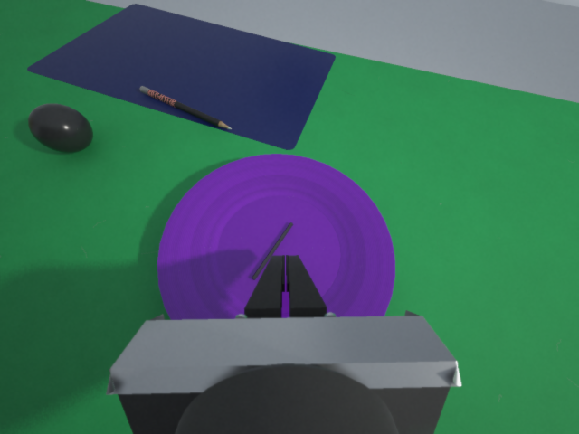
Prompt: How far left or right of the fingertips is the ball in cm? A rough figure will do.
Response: left 19 cm

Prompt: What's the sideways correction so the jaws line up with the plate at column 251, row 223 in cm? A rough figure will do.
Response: left 3 cm

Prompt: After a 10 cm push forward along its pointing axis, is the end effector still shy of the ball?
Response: no

